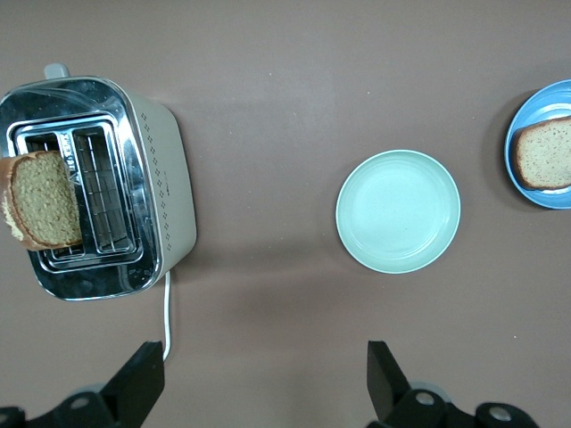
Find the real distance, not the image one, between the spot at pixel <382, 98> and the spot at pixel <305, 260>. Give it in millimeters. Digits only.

289

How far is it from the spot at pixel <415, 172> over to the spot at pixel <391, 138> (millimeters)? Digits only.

67

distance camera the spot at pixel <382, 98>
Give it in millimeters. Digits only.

542

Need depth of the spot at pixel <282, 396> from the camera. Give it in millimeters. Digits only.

620

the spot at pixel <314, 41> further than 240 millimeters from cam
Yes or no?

Yes

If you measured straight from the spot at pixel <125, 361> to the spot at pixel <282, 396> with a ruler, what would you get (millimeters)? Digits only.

286

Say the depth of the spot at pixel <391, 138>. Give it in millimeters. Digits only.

552

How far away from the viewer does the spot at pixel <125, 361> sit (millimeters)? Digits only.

606

